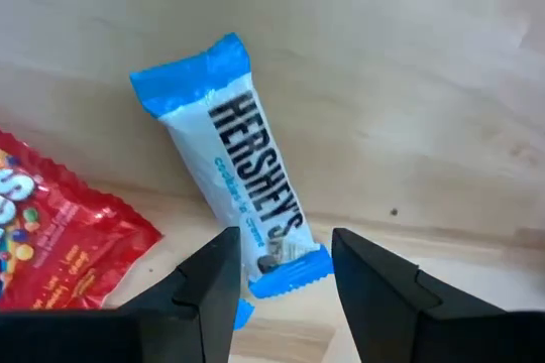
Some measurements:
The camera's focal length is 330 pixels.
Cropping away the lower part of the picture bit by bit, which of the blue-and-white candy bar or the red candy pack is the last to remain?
the blue-and-white candy bar
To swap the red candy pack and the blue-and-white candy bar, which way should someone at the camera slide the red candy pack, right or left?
right
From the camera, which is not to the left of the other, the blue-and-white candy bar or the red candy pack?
the blue-and-white candy bar
